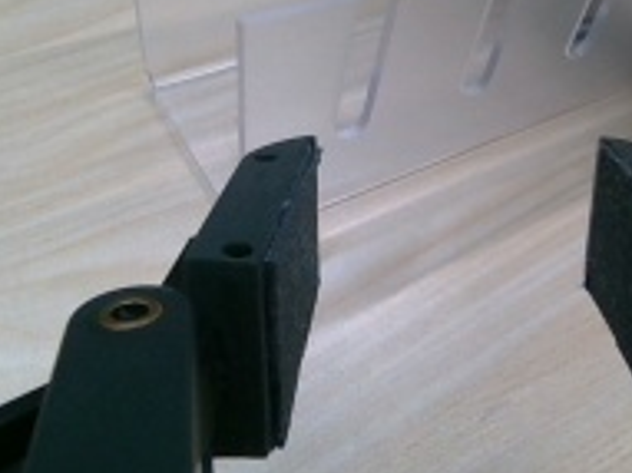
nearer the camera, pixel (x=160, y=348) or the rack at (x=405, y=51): pixel (x=160, y=348)
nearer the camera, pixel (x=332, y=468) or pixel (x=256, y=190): pixel (x=256, y=190)
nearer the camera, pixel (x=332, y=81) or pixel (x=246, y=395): pixel (x=246, y=395)
